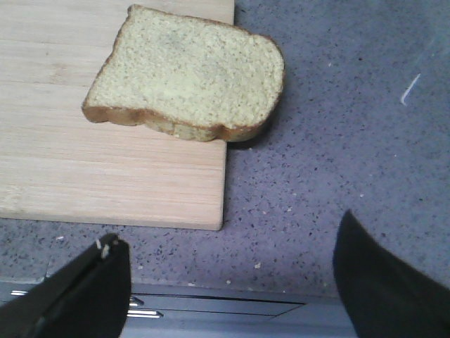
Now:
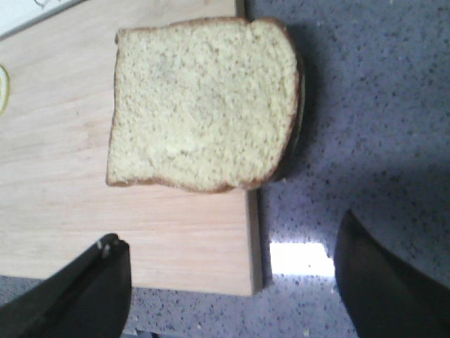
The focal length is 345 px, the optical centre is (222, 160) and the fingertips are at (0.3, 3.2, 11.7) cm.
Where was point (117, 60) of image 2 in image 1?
[126, 21]
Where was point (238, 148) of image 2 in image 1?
[235, 103]
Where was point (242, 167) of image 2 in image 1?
[236, 116]
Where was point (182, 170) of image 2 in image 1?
[178, 109]
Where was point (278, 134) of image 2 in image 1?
[267, 101]
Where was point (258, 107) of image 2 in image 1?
[254, 82]
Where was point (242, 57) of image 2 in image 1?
[245, 51]
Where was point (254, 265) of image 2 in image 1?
[223, 200]
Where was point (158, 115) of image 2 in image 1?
[161, 67]
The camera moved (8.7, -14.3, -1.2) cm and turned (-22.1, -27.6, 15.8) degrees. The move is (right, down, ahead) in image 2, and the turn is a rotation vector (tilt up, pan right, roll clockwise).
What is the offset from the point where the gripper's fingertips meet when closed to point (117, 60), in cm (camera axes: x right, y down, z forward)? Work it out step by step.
Same point in image 1: (126, 21)
Lens distortion: small
Corrected for the turn = (126, 21) rotated by (22.1, 27.6, -15.8) degrees = (230, -143)
Shift in y = -143 - 60 = -203 px
Pixels from centre = -143 - 160 = -303 px
Depth = (focal length * move down - pixels from centre * move ahead) / shift = (345 * (-14.3) - (-303) * (-1.2)) / (-203) = (-4933.5 - 363.6) / (-203) = -5297.1 / (-203) = 26.1 cm
Right of the camera = (x - centre x) * depth / focal length = (117 - 222) * 26.1 / 345 = -7.9 cm
Down from the camera = (y - centre y) * depth / focal length = (60 - 160) * 26.1 / 345 = -7.6 cm
From the fingertips = (right, down, depth) - fingertips = (-7.9, -7.6, 26.1) - (0.3, 3.2, 11.7) = (-8.2, -10.8, 14.4) cm
Is that point where the fingertips would close? no
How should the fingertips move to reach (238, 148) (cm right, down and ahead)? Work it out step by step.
Same point in image 1: (235, 103)
Lens distortion: small
Corrected for the turn = (235, 103) rotated by (22.1, 27.6, -15.8) degrees = (392, -104)
Shift in y = -104 - 148 = -252 px
Pixels from centre = -104 - 160 = -264 px
Depth = (focal length * move down - pixels from centre * move ahead) / shift = (345 * (-14.3) - (-264) * (-1.2)) / (-252) = (-4933.5 - 316.8) / (-252) = -5250.3 / (-252) = 20.8 cm
Right of the camera = (x - centre x) * depth / focal length = (238 - 222) * 20.8 / 345 = 1.0 cm
Down from the camera = (y - centre y) * depth / focal length = (148 - 160) * 20.8 / 345 = -0.7 cm
From the fingertips = (right, down, depth) - fingertips = (1.0, -0.7, 20.8) - (0.3, 3.2, 11.7) = (0.7, -3.9, 9.1) cm
Is that point where the fingertips would close? no
